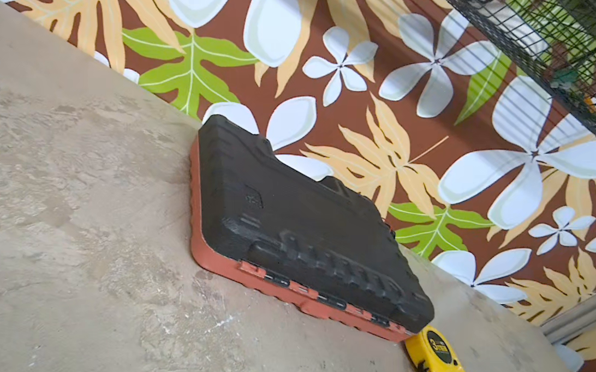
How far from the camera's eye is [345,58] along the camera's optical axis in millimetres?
553

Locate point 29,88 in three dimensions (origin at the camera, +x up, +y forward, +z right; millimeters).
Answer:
(92, 316, -263)

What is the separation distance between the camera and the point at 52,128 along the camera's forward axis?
30.0 centimetres

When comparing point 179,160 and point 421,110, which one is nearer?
point 179,160

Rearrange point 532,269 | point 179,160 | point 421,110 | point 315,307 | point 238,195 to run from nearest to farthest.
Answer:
point 238,195
point 315,307
point 179,160
point 421,110
point 532,269

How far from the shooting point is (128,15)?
1.539ft

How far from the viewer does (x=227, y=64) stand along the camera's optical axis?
1.725 feet

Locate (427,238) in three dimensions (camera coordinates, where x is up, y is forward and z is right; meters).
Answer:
(-0.093, 0.746, 0.224)

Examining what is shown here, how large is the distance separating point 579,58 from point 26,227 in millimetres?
689

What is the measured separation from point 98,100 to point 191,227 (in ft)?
0.612

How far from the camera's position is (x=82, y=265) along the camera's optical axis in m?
0.226

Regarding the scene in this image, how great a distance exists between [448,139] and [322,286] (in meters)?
0.394

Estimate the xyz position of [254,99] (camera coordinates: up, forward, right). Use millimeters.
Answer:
(121, 559, -70)

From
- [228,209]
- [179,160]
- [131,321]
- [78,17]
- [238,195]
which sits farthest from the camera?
[78,17]

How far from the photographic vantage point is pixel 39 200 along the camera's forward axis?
23.8 cm

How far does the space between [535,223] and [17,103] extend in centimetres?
81.5

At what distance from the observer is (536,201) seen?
73.3 cm

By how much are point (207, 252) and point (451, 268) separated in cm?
62.6

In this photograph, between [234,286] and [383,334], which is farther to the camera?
[383,334]

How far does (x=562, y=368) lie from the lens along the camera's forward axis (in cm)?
76.9

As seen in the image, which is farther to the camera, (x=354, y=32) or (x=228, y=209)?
(x=354, y=32)

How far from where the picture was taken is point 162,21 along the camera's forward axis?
0.481 metres

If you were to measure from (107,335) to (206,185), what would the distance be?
15.5 centimetres
